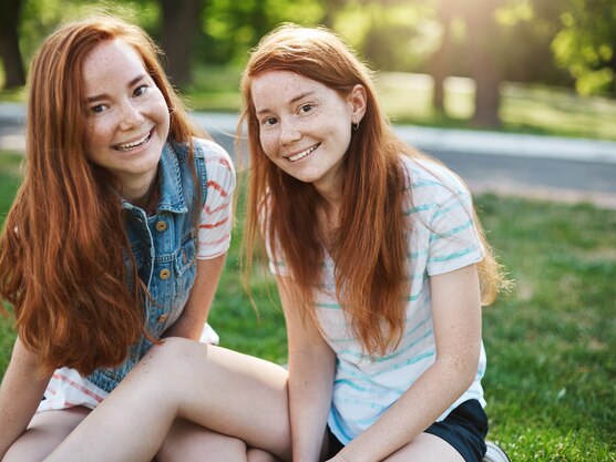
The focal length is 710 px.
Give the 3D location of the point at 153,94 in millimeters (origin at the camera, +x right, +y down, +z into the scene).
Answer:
(-487, -429, 2222)

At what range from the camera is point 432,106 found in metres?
18.0

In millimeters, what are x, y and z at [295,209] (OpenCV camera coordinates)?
(-43, -71, 2367)

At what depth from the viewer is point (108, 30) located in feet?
6.95

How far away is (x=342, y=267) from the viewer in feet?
7.30

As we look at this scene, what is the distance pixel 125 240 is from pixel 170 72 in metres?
14.7

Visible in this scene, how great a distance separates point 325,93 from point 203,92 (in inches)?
669

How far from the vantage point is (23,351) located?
216 centimetres

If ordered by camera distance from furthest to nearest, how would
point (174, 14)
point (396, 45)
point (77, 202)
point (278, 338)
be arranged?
1. point (396, 45)
2. point (174, 14)
3. point (278, 338)
4. point (77, 202)

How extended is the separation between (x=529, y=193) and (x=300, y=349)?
6.02 m

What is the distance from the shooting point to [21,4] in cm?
1937

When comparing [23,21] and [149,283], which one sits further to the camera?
[23,21]

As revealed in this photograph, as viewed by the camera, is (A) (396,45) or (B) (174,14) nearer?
(B) (174,14)

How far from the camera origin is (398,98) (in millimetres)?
20320

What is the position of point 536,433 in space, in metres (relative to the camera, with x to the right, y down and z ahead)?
(0.94, 0.83, 2.88)

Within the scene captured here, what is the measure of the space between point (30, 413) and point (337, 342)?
1.00 m

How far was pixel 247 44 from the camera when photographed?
104 feet

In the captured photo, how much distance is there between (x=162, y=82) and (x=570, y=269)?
3593 millimetres

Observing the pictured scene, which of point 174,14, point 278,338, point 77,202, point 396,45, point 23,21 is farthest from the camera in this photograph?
point 396,45

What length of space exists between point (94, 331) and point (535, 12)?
14392mm

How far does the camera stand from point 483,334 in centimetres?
402

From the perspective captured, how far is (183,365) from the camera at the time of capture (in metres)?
2.12

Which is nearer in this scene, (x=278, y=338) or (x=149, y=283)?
(x=149, y=283)
